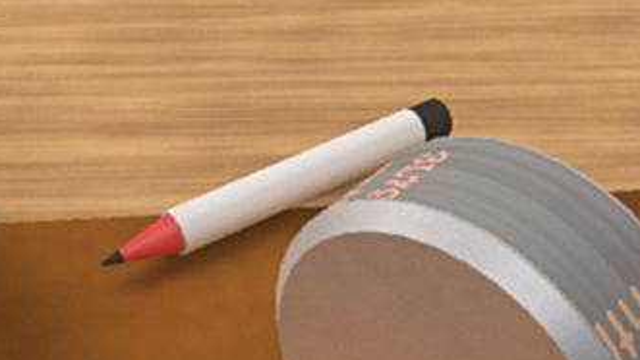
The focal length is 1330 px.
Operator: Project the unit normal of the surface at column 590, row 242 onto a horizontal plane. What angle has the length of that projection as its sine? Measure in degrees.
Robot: 26°.
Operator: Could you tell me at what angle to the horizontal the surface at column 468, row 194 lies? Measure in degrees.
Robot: 3°.
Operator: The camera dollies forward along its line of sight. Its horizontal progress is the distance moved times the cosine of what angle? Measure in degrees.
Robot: 34°.
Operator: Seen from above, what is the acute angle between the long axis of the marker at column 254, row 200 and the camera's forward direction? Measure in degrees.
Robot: 55°.
